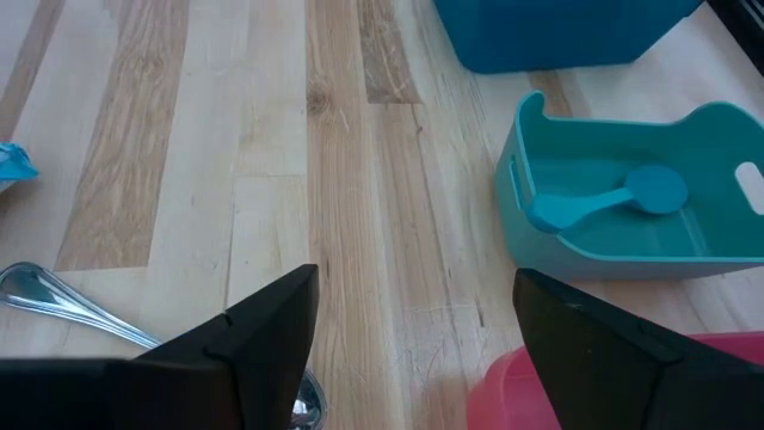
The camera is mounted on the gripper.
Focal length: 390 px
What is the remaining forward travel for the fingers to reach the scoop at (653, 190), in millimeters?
Close to 150 mm.
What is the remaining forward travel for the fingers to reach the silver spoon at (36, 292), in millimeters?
Close to 73 mm.
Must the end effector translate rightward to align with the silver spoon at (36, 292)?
No
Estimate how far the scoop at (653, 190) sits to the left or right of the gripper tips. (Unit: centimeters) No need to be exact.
Close to 17 cm right.
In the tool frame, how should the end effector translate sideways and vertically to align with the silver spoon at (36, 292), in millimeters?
The gripper should go 186 mm left and 49 mm down.
